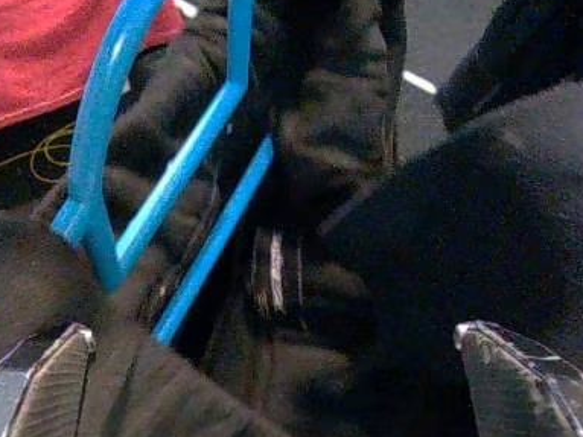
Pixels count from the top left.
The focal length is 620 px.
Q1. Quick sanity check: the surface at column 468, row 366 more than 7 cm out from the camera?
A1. Yep.

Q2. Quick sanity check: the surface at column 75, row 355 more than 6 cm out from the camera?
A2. Yep.

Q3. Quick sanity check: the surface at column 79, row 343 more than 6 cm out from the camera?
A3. Yep.

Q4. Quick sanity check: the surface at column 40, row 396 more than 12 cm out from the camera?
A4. Nope.

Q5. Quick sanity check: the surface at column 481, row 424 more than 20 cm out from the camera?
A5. Nope.

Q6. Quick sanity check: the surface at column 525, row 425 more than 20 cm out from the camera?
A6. Nope.

